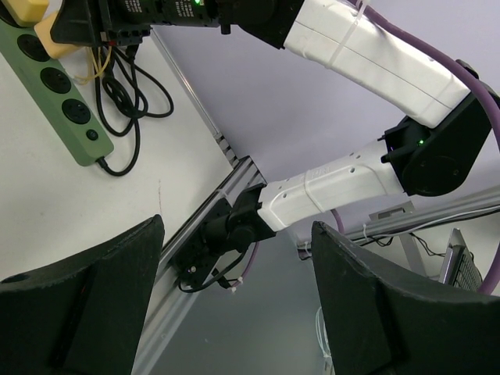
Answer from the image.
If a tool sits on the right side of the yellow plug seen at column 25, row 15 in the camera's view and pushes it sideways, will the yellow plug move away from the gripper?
Yes.
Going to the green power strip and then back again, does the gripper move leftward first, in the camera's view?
Yes.
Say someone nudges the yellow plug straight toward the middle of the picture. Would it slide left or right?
Right.
